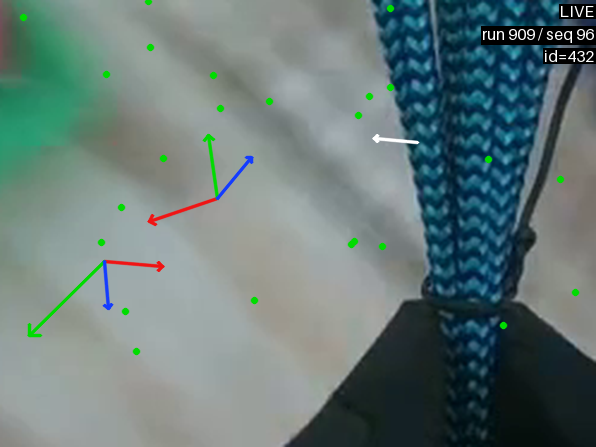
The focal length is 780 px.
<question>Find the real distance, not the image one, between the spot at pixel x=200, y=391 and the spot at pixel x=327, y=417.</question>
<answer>24.8 cm.</answer>
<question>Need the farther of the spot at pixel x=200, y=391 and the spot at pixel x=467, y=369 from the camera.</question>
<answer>The spot at pixel x=200, y=391.</answer>
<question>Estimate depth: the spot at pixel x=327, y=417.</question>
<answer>7.2 cm.</answer>
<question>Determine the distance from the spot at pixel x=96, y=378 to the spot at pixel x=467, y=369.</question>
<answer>24.4 cm.</answer>
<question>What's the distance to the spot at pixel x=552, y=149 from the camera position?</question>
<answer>33.0 cm.</answer>
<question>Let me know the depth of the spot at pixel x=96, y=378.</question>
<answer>31.2 cm.</answer>
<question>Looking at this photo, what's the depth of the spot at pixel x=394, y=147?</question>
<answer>33.0 cm.</answer>
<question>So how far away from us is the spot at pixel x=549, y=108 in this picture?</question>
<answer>33.5 cm.</answer>
